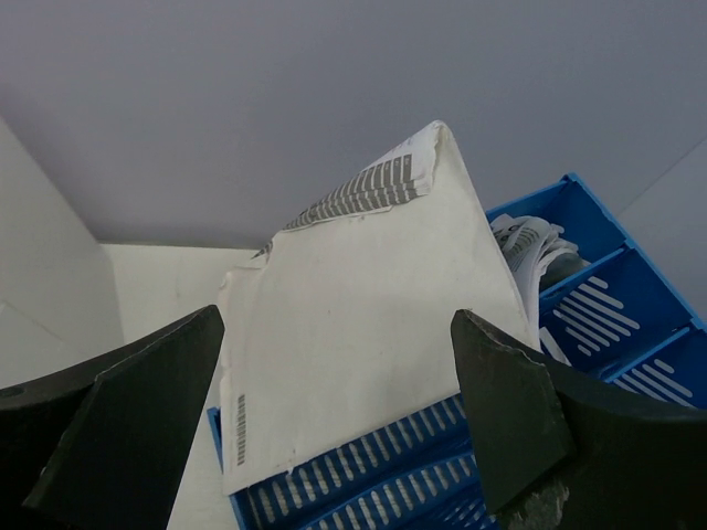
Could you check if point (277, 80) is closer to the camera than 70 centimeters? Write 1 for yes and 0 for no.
1

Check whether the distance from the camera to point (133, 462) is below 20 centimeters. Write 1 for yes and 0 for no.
1

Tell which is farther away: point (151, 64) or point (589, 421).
point (151, 64)

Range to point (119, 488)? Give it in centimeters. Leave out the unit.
8.6

